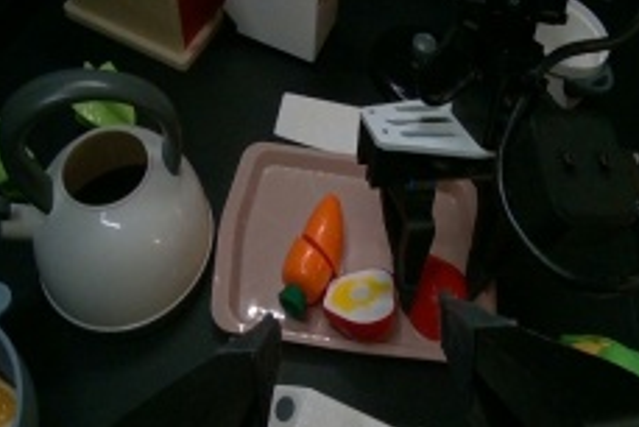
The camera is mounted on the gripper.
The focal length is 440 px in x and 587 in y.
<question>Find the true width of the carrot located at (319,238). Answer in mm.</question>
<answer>34 mm</answer>
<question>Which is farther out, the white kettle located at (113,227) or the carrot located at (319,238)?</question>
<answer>the carrot</answer>
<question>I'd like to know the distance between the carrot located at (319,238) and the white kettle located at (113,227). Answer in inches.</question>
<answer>5.3 in</answer>
